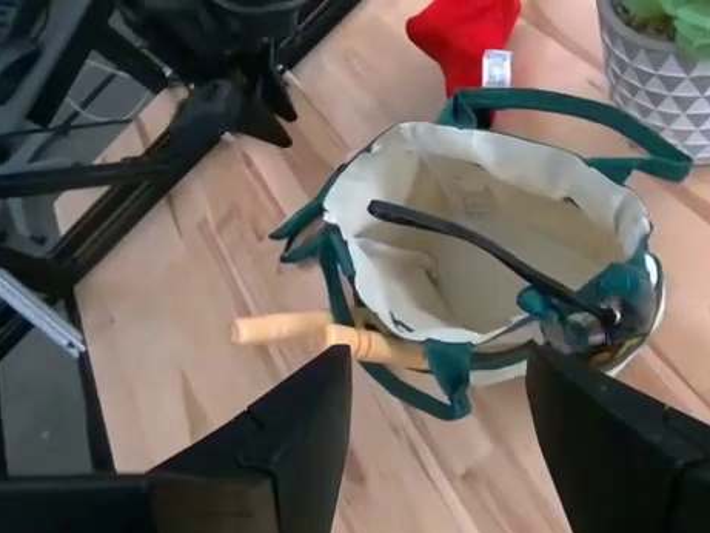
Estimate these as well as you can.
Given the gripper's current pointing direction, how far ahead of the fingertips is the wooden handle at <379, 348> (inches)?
Approximately 5.8 inches.

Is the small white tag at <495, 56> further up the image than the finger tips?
Yes.

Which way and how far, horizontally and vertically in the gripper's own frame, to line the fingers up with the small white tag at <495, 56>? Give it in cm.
It's 6.5 centimeters to the right and 8.2 centimeters up.

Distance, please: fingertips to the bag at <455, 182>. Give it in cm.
roughly 24.6 centimeters

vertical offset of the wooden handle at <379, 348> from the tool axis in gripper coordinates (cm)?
The up/down offset of the wooden handle at <379, 348> from the tool axis, in gripper coordinates, is 7.7 centimeters down.

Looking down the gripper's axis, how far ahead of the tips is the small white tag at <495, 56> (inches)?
13.7 inches more.

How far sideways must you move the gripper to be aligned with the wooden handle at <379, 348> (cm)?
Just about 2.3 centimeters to the left.

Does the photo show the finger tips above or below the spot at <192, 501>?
In the photo, the finger tips are above the spot at <192, 501>.

